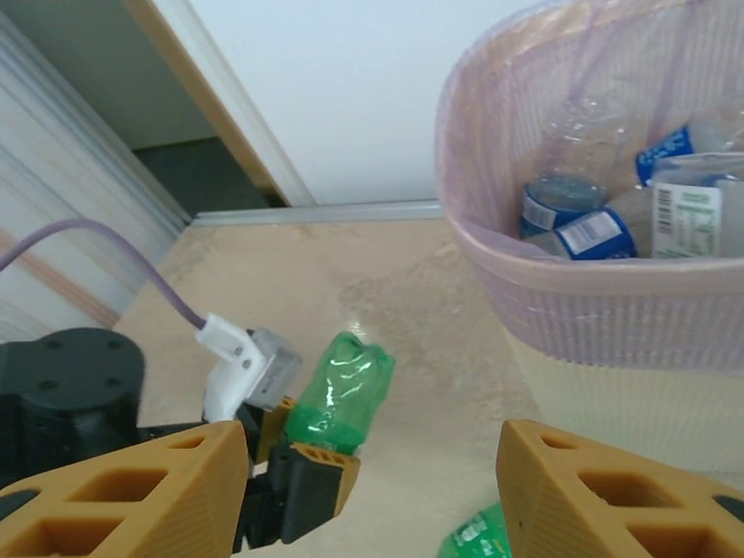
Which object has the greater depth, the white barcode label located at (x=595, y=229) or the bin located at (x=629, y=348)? The white barcode label.
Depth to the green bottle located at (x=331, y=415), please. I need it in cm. Approximately 32.5 centimeters.
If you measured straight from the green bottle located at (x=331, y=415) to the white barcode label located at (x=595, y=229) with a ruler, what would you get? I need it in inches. About 9.0 inches, straight-line.
